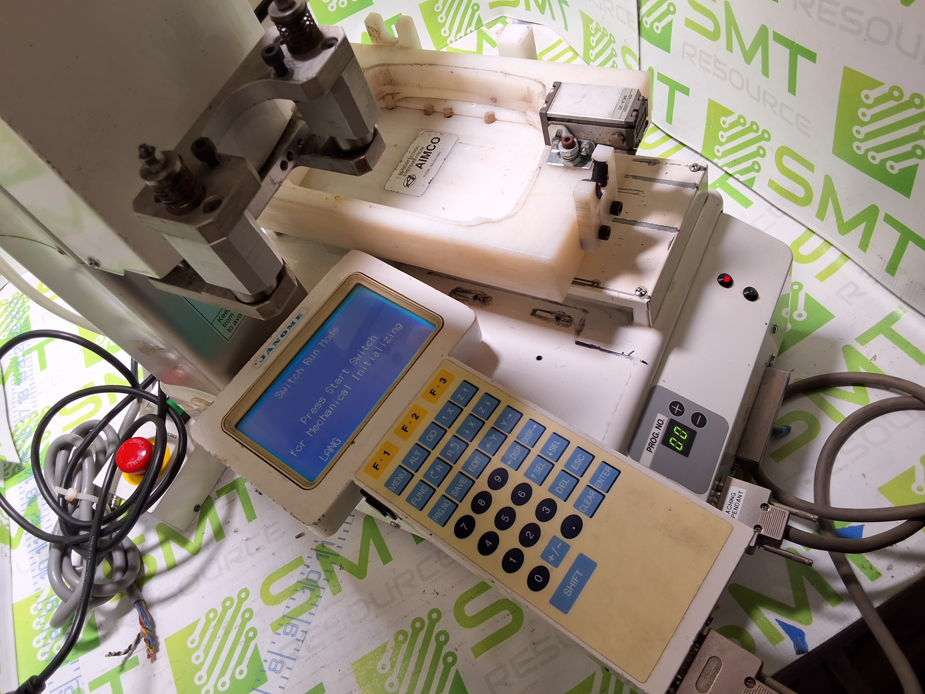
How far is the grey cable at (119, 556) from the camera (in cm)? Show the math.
Edges: (86, 421), (95, 605)
Physical size ≈ 14.7 cm
Apparent size = sqrt((95 - 86)^2 + (605 - 421)^2) = 184 px
Focal length ≈ 750 px
Distance from the camera = focal length * physical size / apparent size = 750 * 14.7 / 184 = 59.9 cm
